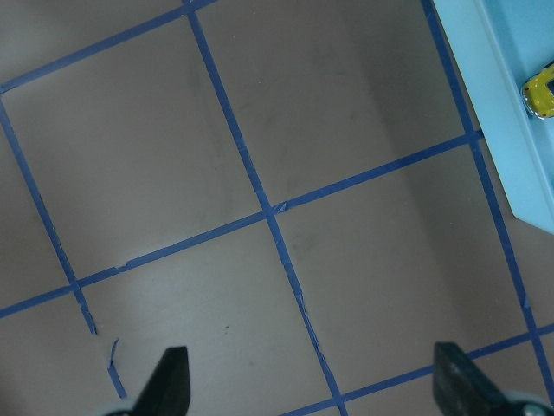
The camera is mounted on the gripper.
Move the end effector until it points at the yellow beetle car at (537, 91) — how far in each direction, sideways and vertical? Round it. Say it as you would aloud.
right by twenty-five centimetres, up by fifteen centimetres

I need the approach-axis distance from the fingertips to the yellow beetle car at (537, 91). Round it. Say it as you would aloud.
twenty-six centimetres

